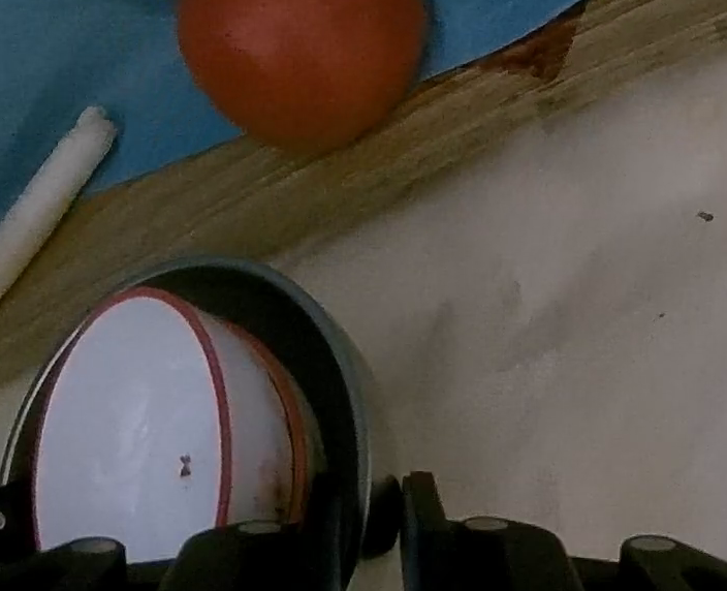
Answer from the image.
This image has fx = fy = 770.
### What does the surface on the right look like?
It is a plain, pale surface with a few small dark specks.

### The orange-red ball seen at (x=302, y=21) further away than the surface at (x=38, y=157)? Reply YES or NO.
NO

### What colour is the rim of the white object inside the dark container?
The rim is red.

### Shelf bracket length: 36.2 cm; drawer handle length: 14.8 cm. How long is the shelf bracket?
The shelf bracket is 36.2 cm long.

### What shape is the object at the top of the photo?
It is round.

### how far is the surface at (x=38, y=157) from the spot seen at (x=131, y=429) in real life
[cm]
17.0

